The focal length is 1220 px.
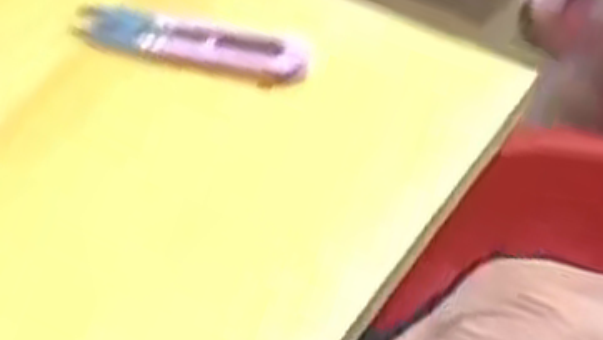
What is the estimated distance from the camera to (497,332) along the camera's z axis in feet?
0.80

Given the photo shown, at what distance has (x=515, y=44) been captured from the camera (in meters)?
1.24

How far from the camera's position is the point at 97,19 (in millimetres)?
500

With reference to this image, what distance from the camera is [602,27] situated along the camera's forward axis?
1.14m

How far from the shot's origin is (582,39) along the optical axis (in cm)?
115.8
